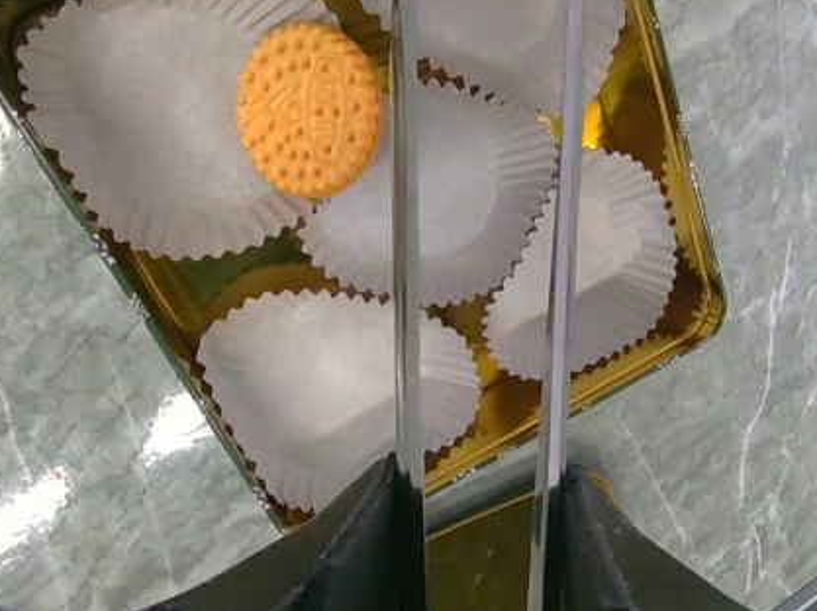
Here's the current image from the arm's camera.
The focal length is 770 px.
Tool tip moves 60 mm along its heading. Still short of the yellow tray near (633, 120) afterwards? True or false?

true

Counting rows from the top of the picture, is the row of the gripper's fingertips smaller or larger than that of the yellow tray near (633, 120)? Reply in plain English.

The row number is larger for the gripper's fingertips.

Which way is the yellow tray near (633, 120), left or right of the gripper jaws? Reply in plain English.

Compared with the jaws, the yellow tray near (633, 120) is off to the right.

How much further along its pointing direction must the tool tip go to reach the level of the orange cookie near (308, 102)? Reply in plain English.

To be level with the orange cookie near (308, 102), the gripper must still advance 12 cm.

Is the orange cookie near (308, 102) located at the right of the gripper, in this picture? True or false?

false

